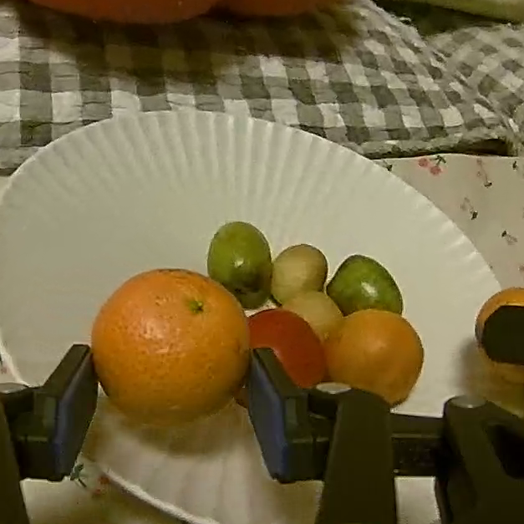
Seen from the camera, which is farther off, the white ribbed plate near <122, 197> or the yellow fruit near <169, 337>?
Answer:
The white ribbed plate
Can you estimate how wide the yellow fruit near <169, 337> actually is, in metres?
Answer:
0.04 metres
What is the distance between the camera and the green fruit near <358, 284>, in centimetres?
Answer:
23 centimetres
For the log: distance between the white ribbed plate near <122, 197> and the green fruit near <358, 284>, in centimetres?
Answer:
10 centimetres
